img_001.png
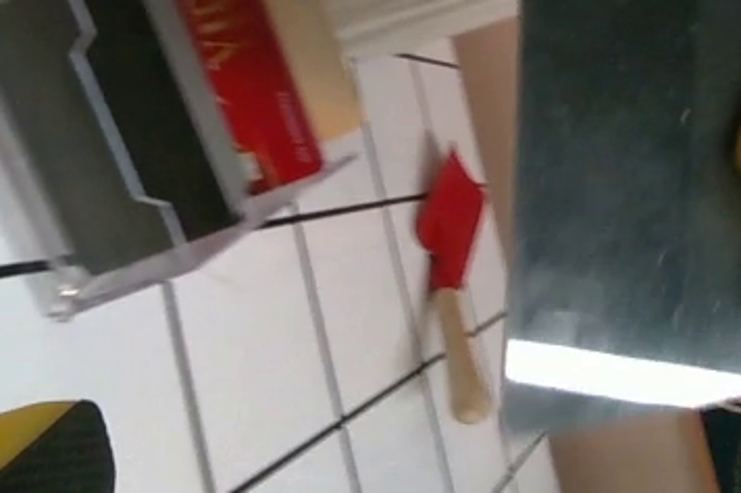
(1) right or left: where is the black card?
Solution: right
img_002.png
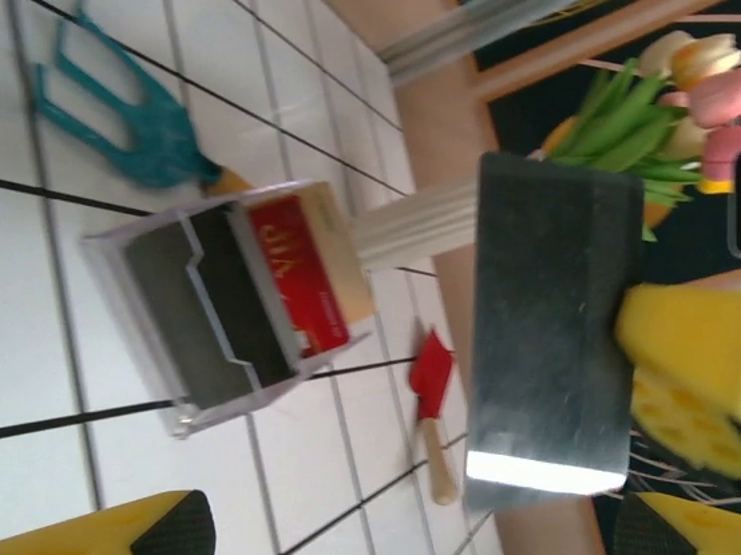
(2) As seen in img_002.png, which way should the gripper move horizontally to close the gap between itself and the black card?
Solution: right
